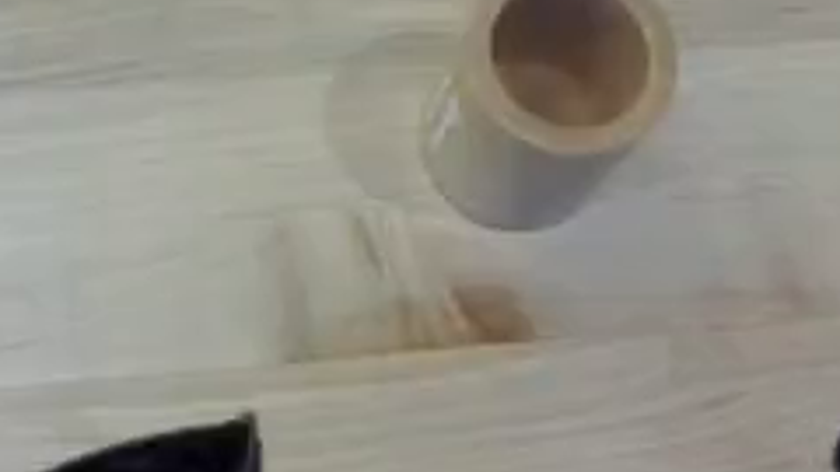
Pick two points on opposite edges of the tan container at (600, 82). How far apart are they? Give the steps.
Real size: about 5.2 cm
Opposite edges: (460, 59), (643, 137)
Size in the image = sqrt((643 - 460)^2 + (137 - 59)^2) = 199 px
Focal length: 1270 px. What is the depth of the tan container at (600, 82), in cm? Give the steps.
Distance = focal length * real size / size in the image = 1270 * 5.2 / 199 = 33.2 cm
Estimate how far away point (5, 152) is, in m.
0.38
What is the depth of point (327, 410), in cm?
36.6
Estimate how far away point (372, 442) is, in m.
0.36
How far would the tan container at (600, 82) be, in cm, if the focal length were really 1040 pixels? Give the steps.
Distance = focal length * real size / size in the image = 1040 * 5.2 / 199 = 27.2 cm
